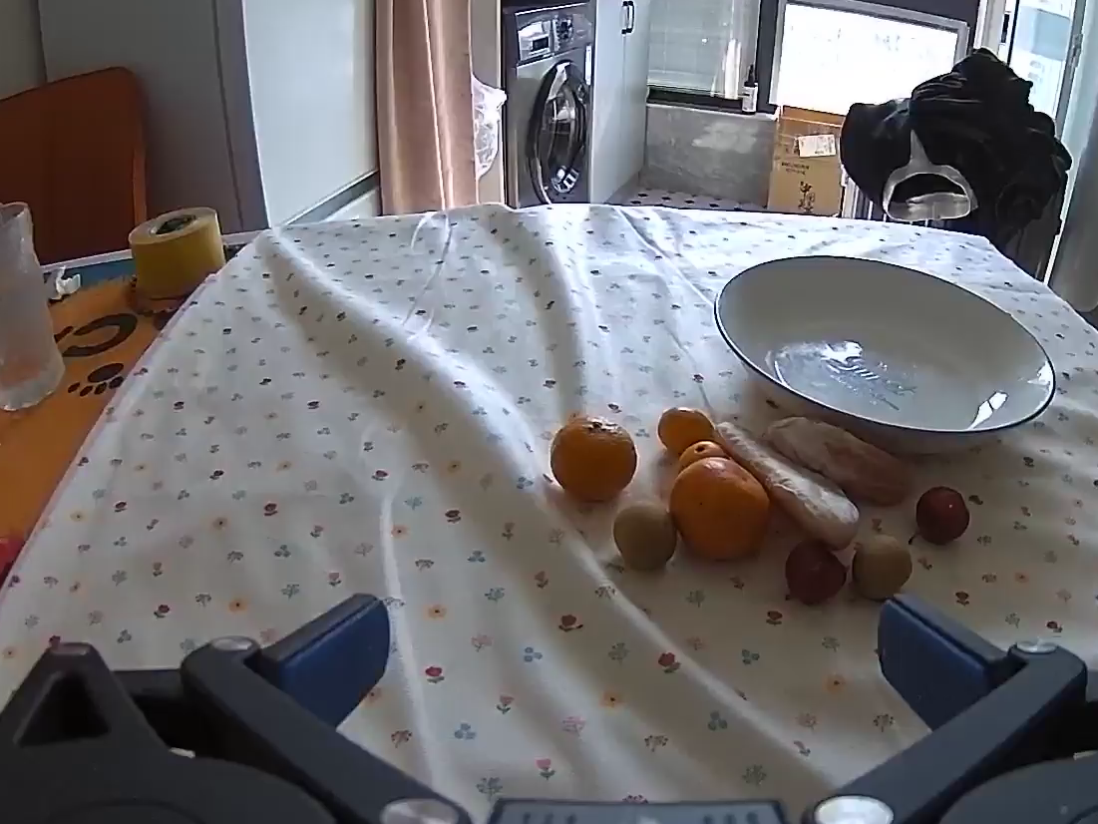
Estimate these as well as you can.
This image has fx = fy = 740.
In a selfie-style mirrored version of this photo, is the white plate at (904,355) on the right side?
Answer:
no
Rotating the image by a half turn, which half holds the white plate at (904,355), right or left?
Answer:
left
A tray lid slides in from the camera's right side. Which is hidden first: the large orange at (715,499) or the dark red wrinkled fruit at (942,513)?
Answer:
the dark red wrinkled fruit
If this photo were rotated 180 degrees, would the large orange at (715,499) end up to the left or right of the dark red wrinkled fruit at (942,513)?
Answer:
right
